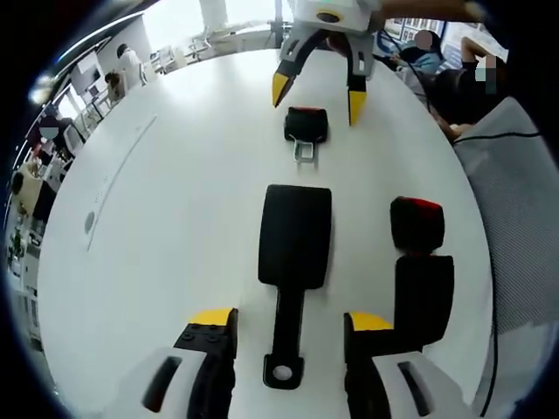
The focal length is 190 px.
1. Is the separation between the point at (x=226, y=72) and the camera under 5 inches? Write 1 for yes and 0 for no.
0
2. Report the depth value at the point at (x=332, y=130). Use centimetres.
That's 20.1 centimetres.
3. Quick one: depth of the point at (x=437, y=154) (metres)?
That's 0.191 metres.
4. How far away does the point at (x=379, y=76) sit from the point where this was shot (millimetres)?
Maybe 301 millimetres.
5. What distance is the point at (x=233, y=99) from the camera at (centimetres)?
I'd estimate 24.2 centimetres.
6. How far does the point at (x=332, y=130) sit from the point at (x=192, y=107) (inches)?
Around 9.6 inches, point to point.
